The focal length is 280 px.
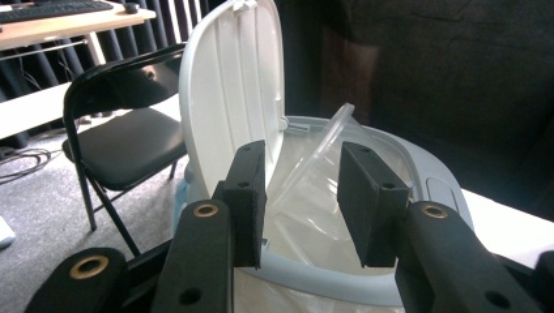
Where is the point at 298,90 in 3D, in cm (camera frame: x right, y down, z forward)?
(12.0, -34.4, 147.7)

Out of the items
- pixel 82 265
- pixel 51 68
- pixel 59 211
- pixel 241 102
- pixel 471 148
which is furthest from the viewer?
pixel 51 68

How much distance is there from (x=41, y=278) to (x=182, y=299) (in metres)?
1.347

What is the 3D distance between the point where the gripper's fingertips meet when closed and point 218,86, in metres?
0.081

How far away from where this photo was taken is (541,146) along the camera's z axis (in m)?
0.954

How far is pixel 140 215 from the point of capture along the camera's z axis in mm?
1262

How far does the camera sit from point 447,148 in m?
1.153

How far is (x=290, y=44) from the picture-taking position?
1380 mm

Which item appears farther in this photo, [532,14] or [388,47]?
[388,47]

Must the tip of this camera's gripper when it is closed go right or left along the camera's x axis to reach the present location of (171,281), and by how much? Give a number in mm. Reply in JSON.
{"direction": "left", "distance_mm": 30}

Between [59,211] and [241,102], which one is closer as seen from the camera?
[241,102]

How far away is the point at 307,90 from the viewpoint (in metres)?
1.440

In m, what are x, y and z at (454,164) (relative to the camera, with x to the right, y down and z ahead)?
(0.746, 0.036, 1.174)

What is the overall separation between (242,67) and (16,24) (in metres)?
1.289

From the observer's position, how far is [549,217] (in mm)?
1055

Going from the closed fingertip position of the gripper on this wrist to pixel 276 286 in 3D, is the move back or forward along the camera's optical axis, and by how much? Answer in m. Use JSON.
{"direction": "forward", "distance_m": 0.051}

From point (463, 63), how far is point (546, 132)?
347 mm

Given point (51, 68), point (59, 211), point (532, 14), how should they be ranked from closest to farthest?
point (532, 14) → point (59, 211) → point (51, 68)

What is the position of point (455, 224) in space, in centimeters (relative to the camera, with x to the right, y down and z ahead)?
(4.2, 1.6, 6.6)

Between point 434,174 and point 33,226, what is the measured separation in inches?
60.51

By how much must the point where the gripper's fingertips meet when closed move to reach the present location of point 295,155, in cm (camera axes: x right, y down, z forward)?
(1.1, -0.7, 19.3)

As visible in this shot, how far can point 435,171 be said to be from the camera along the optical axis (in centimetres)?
23.7

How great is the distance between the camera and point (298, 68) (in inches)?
55.71

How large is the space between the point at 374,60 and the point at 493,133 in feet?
1.696

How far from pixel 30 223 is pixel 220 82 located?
1.493m

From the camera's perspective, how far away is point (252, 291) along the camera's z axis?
0.170 meters

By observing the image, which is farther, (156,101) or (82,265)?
(156,101)
